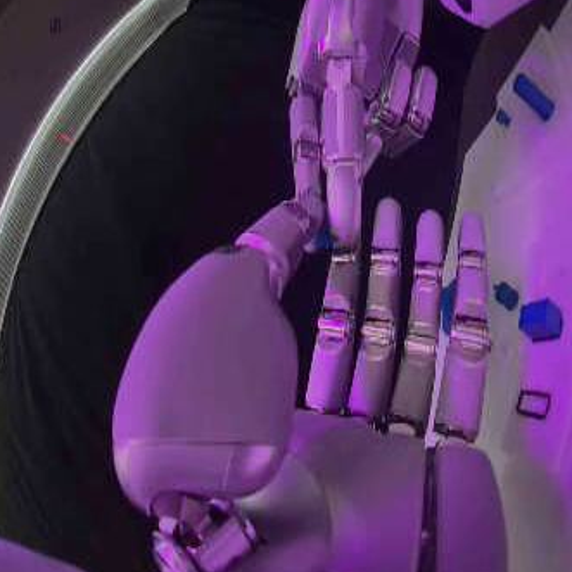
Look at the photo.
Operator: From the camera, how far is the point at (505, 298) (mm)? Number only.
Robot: 123
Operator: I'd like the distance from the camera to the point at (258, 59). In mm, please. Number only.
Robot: 768
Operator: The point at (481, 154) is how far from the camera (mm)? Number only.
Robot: 223
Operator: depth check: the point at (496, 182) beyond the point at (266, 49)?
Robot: No.
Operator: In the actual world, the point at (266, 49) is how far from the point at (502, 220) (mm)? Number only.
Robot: 1018
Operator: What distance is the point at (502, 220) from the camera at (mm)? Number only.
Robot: 157
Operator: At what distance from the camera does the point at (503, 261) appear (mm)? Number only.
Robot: 143
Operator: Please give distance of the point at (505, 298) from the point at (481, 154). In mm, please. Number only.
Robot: 205
